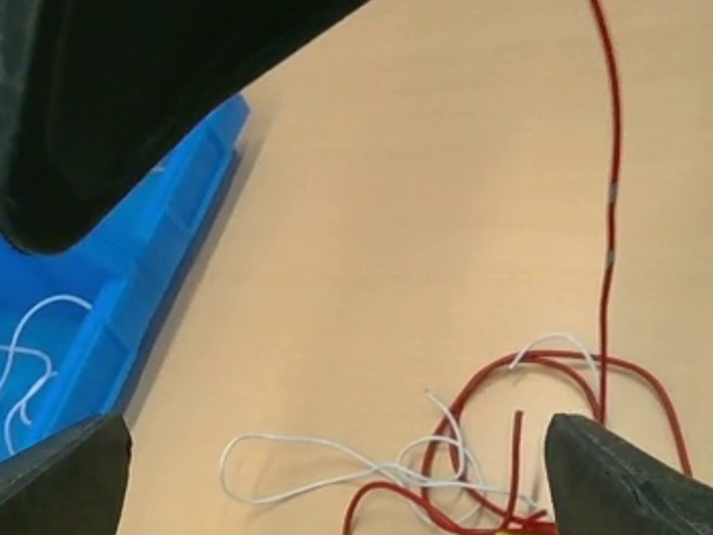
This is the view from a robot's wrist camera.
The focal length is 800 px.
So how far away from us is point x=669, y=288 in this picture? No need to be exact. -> 0.40 m
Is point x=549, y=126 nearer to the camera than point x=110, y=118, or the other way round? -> point x=110, y=118
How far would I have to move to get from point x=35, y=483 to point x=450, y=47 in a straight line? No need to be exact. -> 0.50 m
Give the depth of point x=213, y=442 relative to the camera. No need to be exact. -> 0.43 m
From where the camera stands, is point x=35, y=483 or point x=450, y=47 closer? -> point x=35, y=483
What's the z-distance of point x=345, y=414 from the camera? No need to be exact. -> 0.41 m
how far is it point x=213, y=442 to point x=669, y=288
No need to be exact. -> 0.25 m
